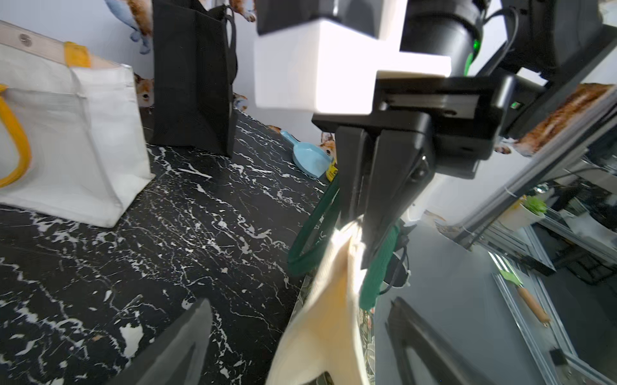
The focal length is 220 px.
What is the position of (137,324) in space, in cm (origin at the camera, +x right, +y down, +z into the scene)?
(-23.2, 18.2, 30.5)

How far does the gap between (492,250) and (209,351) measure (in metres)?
0.84

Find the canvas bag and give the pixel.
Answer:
[327,317]

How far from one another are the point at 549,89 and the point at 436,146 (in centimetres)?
28.0

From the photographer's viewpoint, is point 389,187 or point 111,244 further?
point 111,244

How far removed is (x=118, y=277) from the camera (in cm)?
33.5

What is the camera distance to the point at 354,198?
0.421 ft

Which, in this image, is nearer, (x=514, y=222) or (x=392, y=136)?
(x=392, y=136)

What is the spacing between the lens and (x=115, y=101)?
34.1 cm

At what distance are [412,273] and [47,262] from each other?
69.1cm

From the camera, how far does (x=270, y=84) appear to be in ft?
0.21

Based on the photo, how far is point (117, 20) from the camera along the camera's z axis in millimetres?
521

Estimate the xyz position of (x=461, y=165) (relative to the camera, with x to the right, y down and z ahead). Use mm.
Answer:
(98, -13, 132)

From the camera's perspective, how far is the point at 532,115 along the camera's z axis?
27.7 centimetres

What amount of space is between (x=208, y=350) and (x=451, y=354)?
1.149ft

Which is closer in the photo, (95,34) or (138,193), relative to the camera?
(138,193)

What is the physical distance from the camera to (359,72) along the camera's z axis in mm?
61

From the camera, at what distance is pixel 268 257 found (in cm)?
44.0
